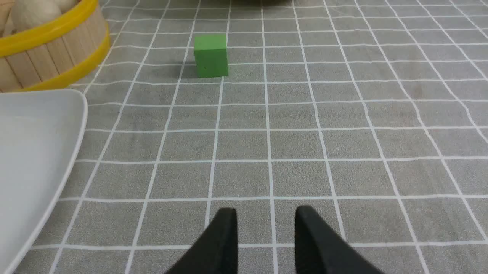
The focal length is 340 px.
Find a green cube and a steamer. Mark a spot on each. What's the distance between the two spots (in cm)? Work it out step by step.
Green cube: at (211, 55), depth ~ 35.8 cm
Steamer: at (50, 57), depth ~ 34.3 cm
Difference in the image plane ~ 15.8 cm
Depth difference = 35.8 - 34.3 = 1.5 cm
Straight-line distance = sqrt(difference in the image plane**2 + depth difference**2) = sqrt(15.8**2 + 1.5**2) = 15.9 cm
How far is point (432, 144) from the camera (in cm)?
29.8
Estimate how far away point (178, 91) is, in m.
0.358
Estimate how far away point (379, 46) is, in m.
0.419
